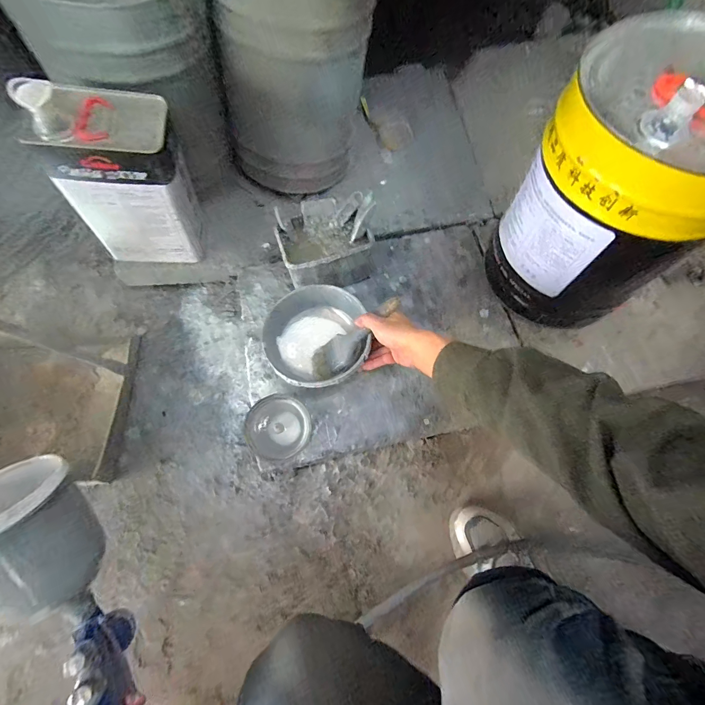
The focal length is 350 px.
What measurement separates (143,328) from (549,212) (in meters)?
0.727

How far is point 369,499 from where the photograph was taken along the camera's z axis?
1.971 ft

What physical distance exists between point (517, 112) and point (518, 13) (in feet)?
0.729

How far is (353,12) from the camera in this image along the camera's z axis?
511 millimetres

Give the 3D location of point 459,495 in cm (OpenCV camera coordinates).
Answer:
(18.5, 24.7, 60.0)

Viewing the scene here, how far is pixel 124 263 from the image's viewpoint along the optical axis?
660 mm

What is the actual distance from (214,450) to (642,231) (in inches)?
27.39

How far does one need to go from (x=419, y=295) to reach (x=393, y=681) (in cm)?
53.5

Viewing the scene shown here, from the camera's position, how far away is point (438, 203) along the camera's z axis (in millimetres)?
754

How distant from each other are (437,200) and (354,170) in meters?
0.189

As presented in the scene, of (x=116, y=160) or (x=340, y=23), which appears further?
(x=340, y=23)

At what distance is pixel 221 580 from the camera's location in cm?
55.3

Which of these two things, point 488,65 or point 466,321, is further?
point 488,65

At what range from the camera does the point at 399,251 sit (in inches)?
27.68

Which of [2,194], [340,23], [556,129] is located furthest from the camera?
[2,194]

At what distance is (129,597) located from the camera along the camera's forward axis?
53.2 centimetres

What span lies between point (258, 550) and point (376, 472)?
231 millimetres

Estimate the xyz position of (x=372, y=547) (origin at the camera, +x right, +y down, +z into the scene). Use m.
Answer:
(0.033, 0.324, 0.578)

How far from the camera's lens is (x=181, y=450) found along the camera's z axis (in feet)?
2.020

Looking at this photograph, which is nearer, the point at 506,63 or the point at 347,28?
the point at 347,28

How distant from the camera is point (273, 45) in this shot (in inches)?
19.99

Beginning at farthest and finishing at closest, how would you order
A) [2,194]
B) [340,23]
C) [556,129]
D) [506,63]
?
[506,63]
[2,194]
[340,23]
[556,129]

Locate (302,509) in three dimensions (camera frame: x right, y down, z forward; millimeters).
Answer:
(-85, 268, 594)
